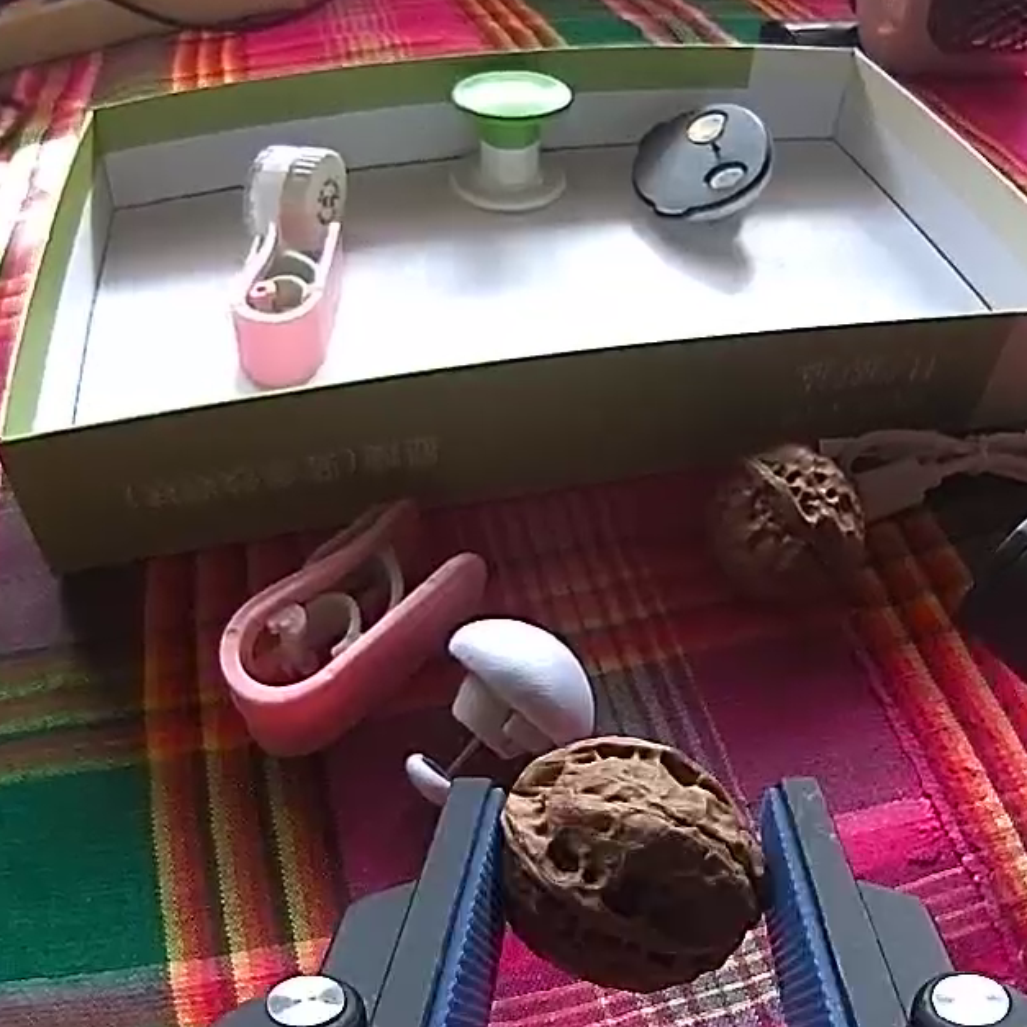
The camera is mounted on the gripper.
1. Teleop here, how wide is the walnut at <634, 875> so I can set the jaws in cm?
Approx. 2.8 centimetres
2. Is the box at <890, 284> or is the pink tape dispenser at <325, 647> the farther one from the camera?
The box
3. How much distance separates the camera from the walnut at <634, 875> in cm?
Approx. 10.2 centimetres
